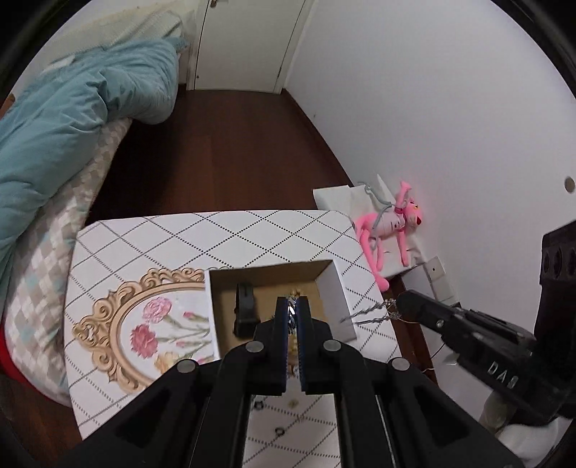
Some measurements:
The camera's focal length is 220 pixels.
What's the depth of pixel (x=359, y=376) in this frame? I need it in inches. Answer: It's roughly 2.6 inches from the lens.
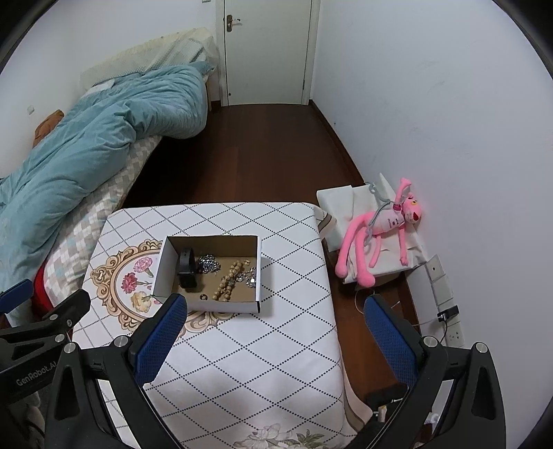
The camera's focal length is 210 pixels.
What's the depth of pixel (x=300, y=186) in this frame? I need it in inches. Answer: It's roughly 47.6 inches from the lens.
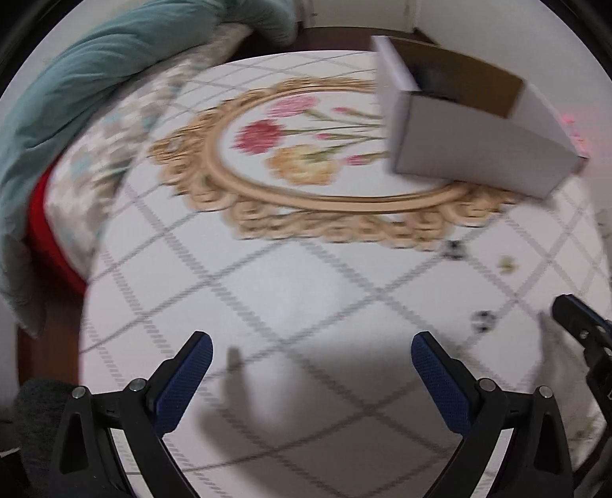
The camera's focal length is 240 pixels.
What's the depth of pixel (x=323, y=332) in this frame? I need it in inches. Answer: It's roughly 5.2 inches from the lens.
